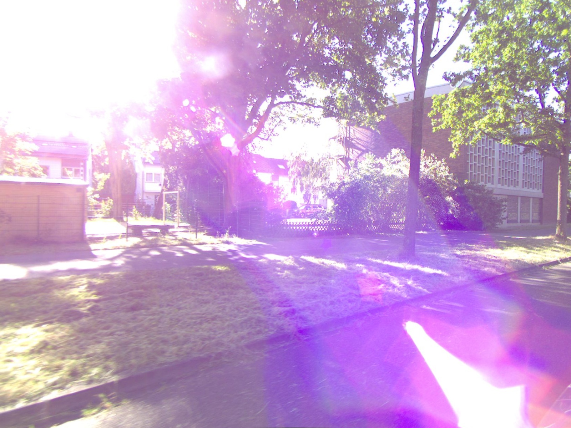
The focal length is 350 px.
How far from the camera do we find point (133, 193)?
2070 inches

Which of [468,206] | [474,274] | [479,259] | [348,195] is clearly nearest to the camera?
[474,274]

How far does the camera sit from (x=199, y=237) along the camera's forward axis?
1348 cm

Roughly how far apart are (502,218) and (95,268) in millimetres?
25562

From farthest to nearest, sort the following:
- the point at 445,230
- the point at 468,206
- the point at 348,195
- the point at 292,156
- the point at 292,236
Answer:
the point at 292,156, the point at 468,206, the point at 445,230, the point at 348,195, the point at 292,236

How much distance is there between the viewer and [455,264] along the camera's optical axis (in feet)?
28.3

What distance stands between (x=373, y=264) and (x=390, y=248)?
327cm

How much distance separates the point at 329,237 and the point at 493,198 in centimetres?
1504

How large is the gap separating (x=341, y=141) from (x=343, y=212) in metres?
18.9

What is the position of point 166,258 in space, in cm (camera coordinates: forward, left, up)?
(886, 295, -107)

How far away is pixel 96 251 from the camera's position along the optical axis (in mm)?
9650

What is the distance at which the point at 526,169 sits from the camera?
3121 cm

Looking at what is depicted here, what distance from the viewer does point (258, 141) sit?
19.0m

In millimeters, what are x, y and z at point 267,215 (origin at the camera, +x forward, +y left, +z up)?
(16160, 798, -47)

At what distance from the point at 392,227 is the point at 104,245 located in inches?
590

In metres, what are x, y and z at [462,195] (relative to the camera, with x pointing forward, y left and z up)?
(24.56, -12.44, 1.22)

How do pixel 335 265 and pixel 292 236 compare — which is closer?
pixel 335 265

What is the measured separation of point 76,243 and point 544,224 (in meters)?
33.6

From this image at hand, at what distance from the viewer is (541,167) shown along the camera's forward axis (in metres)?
32.9

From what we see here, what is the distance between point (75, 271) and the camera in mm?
7241

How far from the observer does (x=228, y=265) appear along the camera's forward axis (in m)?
7.68

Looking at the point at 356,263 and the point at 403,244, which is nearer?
the point at 356,263

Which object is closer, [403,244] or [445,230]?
[403,244]
